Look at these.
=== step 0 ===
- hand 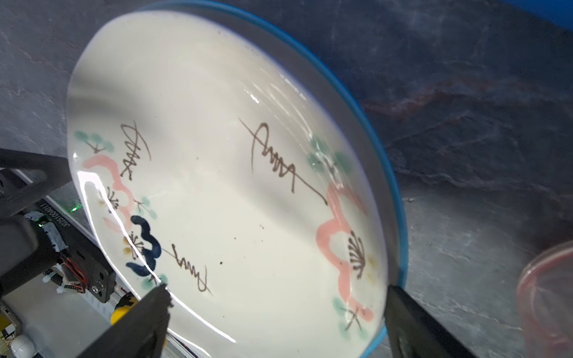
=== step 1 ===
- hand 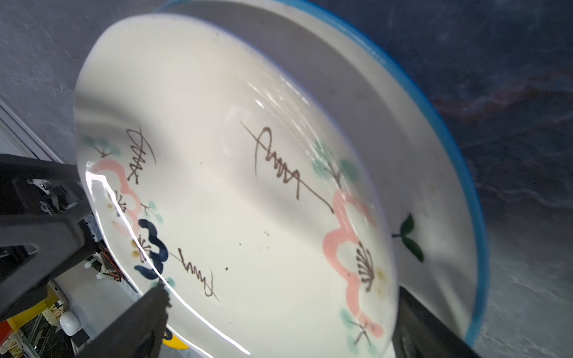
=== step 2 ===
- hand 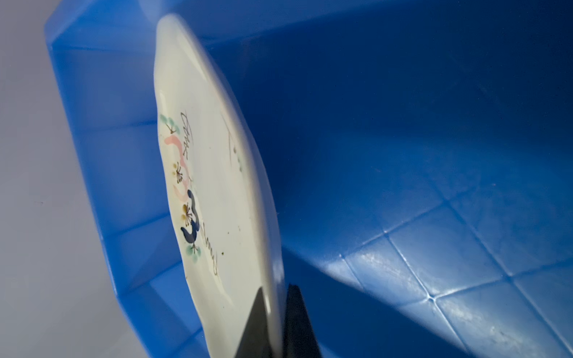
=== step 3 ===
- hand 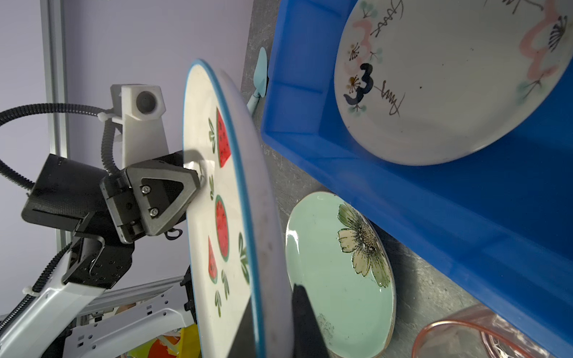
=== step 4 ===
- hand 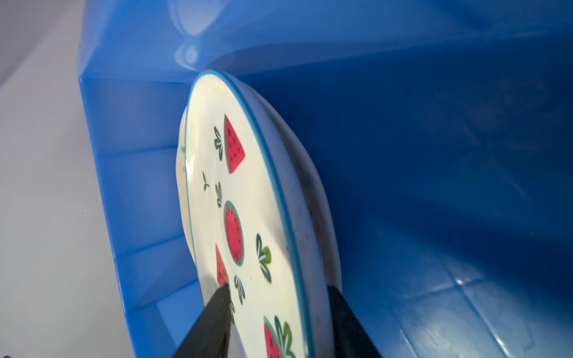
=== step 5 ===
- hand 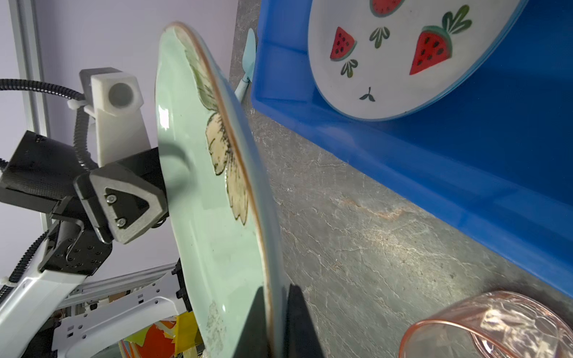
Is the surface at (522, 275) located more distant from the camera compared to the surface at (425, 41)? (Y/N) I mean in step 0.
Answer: Y.
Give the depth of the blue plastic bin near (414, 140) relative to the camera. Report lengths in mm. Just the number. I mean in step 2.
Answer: 117
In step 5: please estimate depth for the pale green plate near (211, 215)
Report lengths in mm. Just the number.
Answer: 174
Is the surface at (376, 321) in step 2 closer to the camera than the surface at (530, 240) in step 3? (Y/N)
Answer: Y.
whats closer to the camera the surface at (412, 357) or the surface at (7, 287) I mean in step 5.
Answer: surface at (412, 357)
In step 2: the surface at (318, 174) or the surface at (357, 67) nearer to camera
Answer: surface at (357, 67)
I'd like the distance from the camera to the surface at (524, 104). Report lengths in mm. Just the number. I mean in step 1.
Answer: 87
